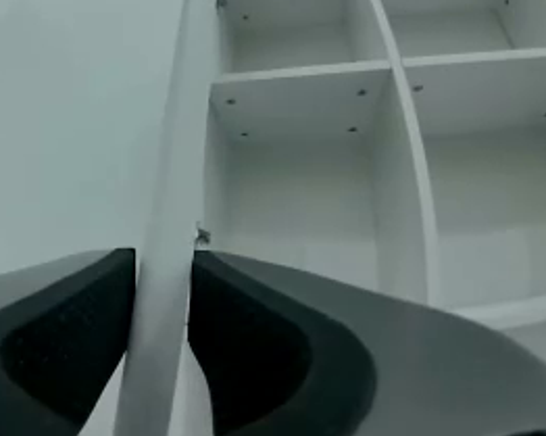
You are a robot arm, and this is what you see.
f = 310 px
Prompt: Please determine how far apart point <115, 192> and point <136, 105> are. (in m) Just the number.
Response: 0.239

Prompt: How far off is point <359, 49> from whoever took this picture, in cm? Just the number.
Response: 57.2

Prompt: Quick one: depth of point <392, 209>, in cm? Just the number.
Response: 49.0

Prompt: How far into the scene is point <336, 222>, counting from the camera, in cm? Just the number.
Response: 60.7

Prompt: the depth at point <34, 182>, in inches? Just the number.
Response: 27.8

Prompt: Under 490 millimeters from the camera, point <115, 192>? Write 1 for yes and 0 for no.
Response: 0

